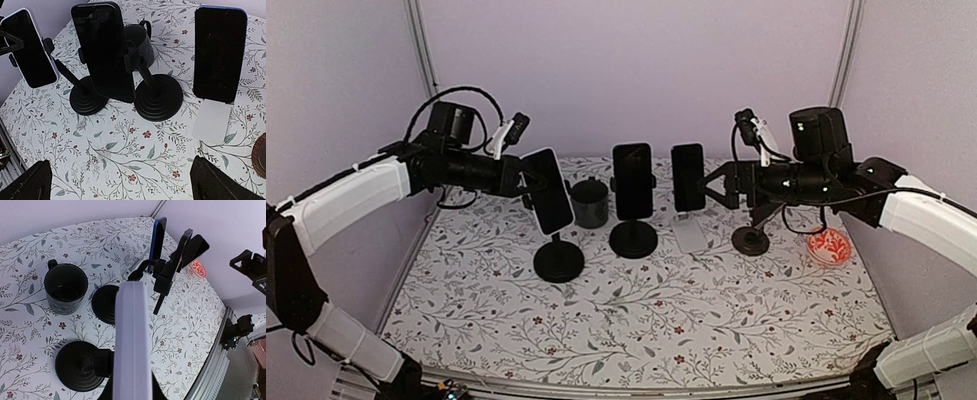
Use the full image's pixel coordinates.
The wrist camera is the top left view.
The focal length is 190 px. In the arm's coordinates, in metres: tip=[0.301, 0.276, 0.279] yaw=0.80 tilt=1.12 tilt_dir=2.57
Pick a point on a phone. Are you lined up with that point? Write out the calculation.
Phone: at (30, 47)
Going straight down, the gripper lands at: (177, 184)
Gap right in the image: about -0.184 m
Gap up in the image: about 0.212 m
Image right, in the arm's axes = (cos(yaw), sin(yaw)) = (cos(0.80), sin(0.80)) = (0.697, 0.717)
Image up, in the arm's axes = (-sin(yaw), cos(yaw)) = (-0.717, 0.697)
Move = gap right * image right + gap up * image up = -0.184 * (0.697, 0.717) + 0.212 * (-0.717, 0.697) = (-0.280, 0.016) m
Goal = tip + move = (0.301, 0.276) + (-0.280, 0.016) = (0.021, 0.292) m
Distance to move = sqrt((-0.280)^2 + 0.016^2) = 0.280 m
Lined up (within 0.02 m)? 0.280 >= 0.02, so no
